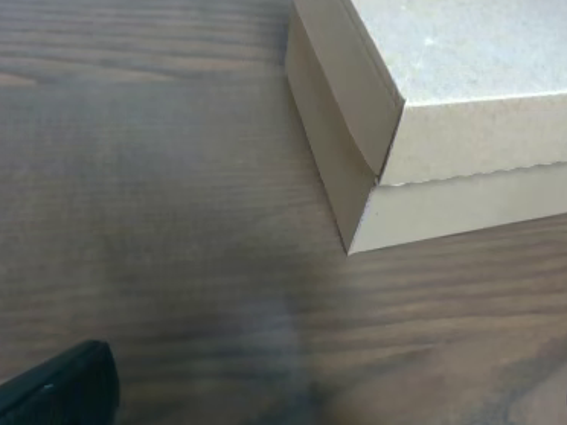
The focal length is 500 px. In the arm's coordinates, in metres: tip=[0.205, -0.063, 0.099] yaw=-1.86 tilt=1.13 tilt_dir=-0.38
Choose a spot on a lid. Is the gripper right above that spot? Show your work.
Lid: at (522, 47)
Spot straight below the gripper: below the picture
Gap right in the picture ≈ 0.073 m
Gap up in the picture ≈ 0.128 m
Picture right, in the arm's axes = (cos(yaw), sin(yaw)) = (cos(-1.86), sin(-1.86)) = (-0.285, -0.958)
Picture up, in the arm's axes = (-sin(yaw), cos(yaw)) = (0.958, -0.285)
Move = gap right × picture right + gap up × picture up = 0.073 × (-0.285, -0.958) + 0.128 × (0.958, -0.285) = (0.102, -0.106) m
Target = tip + move = (0.205, -0.063) + (0.102, -0.106) = (0.307, -0.169) m
Distance to move = √(0.102² + (-0.106)²) = 0.147 m
Lined up (within 0.02 m)? 0.147 ≥ 0.02, so no
